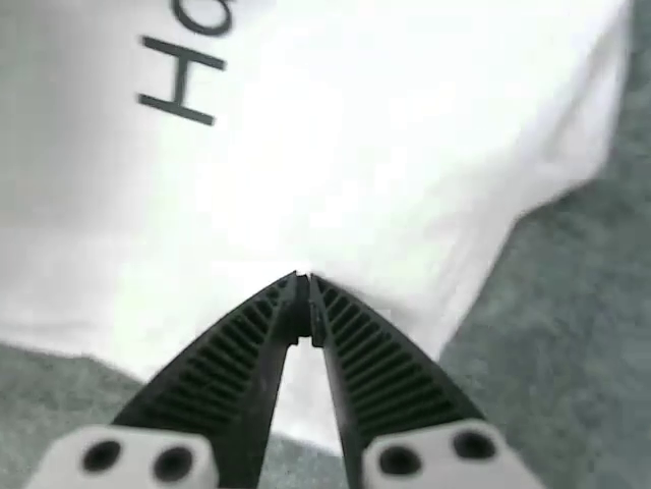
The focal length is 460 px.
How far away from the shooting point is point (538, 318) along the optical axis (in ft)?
0.500

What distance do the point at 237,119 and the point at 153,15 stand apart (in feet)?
0.109

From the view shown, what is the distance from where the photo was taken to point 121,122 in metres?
0.138

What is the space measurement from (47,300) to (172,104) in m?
0.093

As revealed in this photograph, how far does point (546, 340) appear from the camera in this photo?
6.17 inches

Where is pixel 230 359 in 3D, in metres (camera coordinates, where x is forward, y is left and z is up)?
(0.098, 0.019, -0.026)

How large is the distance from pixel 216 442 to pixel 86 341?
12.5 centimetres

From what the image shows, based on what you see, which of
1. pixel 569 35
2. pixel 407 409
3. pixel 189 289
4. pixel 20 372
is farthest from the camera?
pixel 20 372

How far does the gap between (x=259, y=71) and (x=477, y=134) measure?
6.1 centimetres

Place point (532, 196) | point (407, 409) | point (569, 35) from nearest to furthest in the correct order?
point (407, 409)
point (569, 35)
point (532, 196)

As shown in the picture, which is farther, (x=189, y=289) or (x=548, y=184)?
(x=189, y=289)

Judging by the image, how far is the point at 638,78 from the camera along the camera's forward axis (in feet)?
0.377

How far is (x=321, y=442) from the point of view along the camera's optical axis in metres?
0.188

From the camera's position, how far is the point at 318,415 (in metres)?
0.180

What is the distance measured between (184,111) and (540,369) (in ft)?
0.481

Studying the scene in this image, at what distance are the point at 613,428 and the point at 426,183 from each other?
13.0 centimetres

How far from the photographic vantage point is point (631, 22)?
0.109 m

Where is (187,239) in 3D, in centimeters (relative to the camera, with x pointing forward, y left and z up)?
(15.3, 4.4, -0.1)

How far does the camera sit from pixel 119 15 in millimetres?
122

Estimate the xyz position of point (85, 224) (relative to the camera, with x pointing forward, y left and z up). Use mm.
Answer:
(156, 78, 4)

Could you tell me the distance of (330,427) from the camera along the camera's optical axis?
0.599ft

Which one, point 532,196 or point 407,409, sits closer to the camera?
point 407,409
